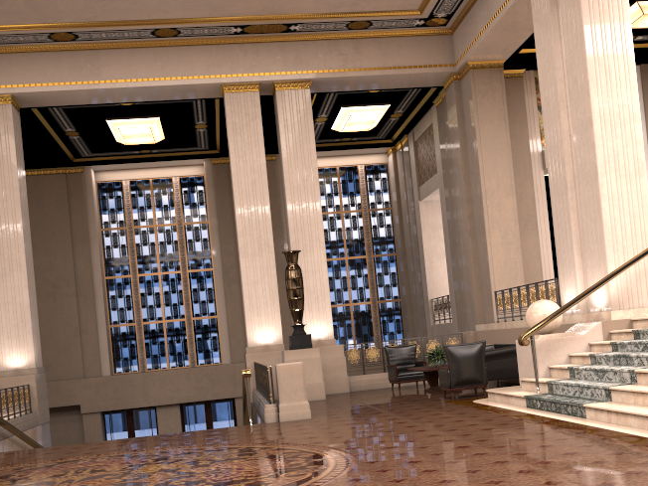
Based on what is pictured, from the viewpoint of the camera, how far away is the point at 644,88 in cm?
1901

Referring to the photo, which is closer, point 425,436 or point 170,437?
point 425,436

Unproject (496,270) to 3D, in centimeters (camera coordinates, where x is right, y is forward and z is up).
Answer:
(345, 1742, -56)

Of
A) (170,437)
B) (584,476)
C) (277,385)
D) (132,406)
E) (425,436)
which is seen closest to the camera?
(584,476)

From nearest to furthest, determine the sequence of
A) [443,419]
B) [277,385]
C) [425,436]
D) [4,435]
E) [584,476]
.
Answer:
[584,476]
[425,436]
[443,419]
[277,385]
[4,435]

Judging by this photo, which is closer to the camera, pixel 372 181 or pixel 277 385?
pixel 277 385

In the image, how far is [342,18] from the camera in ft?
57.0

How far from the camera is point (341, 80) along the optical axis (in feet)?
60.1

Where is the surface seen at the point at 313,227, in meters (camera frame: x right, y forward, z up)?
(-0.21, 17.82, 0.31)

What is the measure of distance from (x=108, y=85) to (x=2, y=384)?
6.06 meters

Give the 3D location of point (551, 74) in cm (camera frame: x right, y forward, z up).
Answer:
(339, 1323, 251)

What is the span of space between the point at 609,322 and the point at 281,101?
351 inches

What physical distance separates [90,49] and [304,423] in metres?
9.66

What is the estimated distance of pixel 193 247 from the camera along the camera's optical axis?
24.8m

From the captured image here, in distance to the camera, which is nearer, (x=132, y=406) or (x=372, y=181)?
(x=132, y=406)

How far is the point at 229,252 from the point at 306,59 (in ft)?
25.4

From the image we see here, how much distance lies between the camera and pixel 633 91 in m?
12.0

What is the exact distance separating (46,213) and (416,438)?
17581 mm

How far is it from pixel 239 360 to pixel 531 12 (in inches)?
498

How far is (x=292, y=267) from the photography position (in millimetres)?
16264

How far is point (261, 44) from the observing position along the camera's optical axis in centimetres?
1797

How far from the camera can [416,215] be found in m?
23.4

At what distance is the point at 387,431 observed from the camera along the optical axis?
9484 mm
